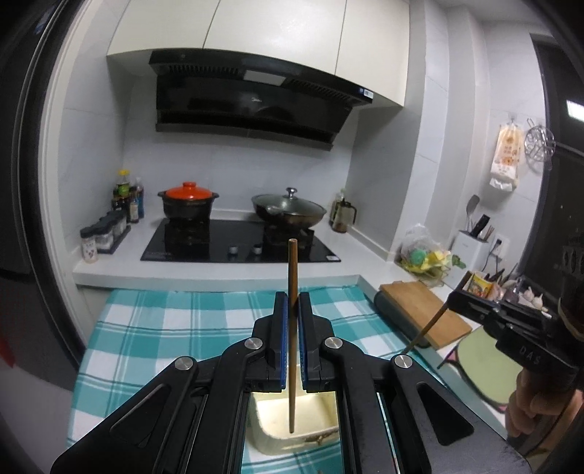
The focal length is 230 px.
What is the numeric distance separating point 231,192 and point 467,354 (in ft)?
3.914

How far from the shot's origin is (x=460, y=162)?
2.420 feet

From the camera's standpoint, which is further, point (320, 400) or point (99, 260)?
point (99, 260)

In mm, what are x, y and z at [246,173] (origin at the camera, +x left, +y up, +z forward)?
(221, 346, 1102)

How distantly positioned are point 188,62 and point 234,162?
1.909ft

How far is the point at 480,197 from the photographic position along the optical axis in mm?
779

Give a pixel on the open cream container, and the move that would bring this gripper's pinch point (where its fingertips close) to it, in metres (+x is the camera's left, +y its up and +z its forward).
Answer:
(310, 412), offset (-0.040, -0.302, 0.220)

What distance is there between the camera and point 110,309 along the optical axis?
1.501 ft

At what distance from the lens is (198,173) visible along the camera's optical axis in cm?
102.1

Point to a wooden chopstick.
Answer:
(292, 277)

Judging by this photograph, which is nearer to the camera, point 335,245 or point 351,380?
point 351,380

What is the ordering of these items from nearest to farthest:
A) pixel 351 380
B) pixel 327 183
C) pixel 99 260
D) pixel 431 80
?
1. pixel 351 380
2. pixel 99 260
3. pixel 431 80
4. pixel 327 183

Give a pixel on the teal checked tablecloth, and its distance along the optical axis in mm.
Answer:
(164, 328), 473 mm

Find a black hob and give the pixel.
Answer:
[237, 244]

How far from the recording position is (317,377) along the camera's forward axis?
0.068m

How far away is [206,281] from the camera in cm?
62.9

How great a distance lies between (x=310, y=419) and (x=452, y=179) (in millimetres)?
1037

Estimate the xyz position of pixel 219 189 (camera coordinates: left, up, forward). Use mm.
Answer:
(360, 268, 1090)

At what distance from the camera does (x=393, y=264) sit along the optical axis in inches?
37.44

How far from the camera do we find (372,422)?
0.143 ft

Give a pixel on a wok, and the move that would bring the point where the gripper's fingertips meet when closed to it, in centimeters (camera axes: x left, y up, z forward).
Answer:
(288, 211), offset (0.6, 14.6, 70.6)

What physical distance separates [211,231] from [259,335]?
90.5 centimetres

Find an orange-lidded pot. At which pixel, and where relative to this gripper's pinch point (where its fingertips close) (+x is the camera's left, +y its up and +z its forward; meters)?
[188,202], offset (0.366, 0.175, 0.613)
